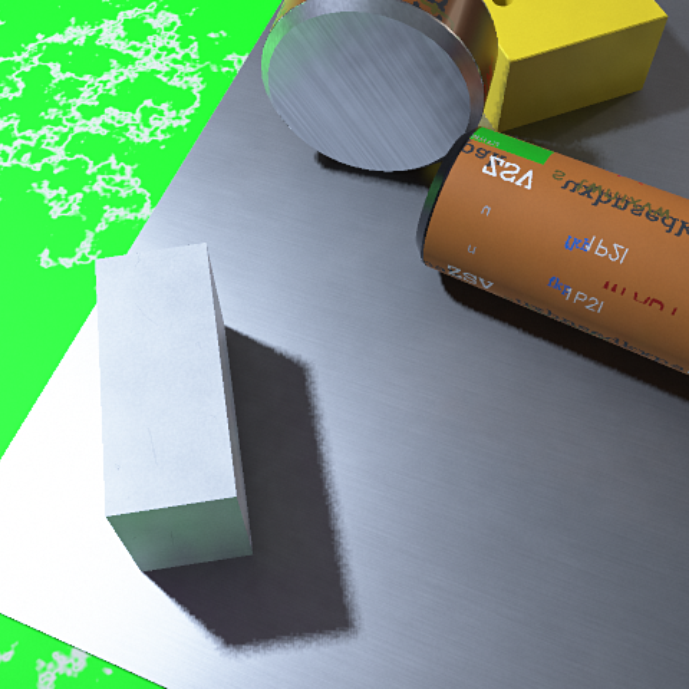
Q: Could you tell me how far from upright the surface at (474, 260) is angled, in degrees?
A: 10
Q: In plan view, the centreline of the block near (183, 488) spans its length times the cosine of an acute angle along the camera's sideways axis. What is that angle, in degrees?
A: 80
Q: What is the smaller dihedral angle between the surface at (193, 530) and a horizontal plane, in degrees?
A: 90
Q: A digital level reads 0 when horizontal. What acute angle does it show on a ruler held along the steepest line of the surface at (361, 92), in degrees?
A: 90
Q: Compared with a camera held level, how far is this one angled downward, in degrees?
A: 59
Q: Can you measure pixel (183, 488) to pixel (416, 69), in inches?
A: 7
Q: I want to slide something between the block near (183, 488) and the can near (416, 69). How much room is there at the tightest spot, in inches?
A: 3
